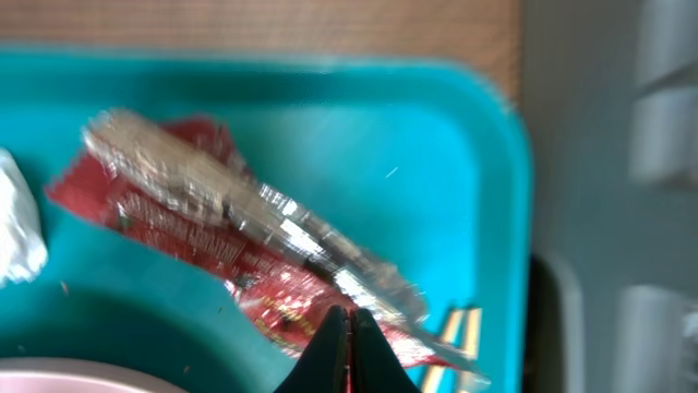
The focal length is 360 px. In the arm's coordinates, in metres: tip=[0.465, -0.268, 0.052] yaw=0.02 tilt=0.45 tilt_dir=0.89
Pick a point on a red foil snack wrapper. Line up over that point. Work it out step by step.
Red foil snack wrapper: pixel (285, 298)
Where the gripper would land: (328, 295)
Offset right in the picture: about -0.013 m
Offset up in the picture: about -0.001 m
Picture right, in the arm's axes = (cos(yaw), sin(yaw)) = (cos(0.02), sin(0.02)) = (1.000, 0.020)
Picture up, in the arm's axes = (-sin(yaw), cos(yaw)) = (-0.020, 1.000)
Move = offset right * picture right + offset up * picture up = -0.013 * (1.000, 0.020) + (-0.001) * (-0.020, 1.000) = (-0.013, -0.001) m
Goal = tip + move = (0.465, -0.268) + (-0.013, -0.001) = (0.452, -0.269) m
Distance to move = sqrt((-0.013)^2 + (-0.001)^2) = 0.013 m
Lined up before moving (within 0.02 m)? 0.013 < 0.02, so yes
